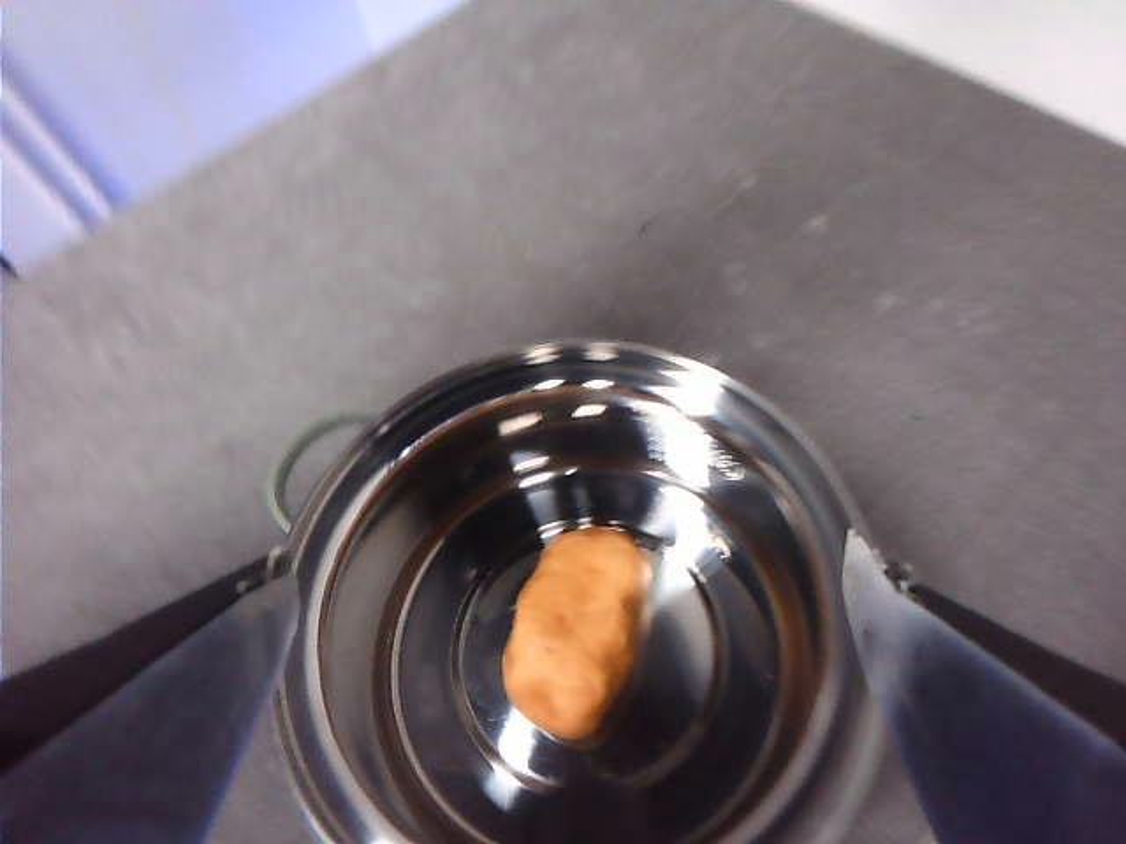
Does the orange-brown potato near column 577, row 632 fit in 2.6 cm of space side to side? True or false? false
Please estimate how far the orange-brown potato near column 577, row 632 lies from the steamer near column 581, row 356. Close to 12.0 cm.
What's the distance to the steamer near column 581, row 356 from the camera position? The depth is 35.5 cm.
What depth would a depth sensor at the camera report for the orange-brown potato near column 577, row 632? About 33.3 cm from the camera.
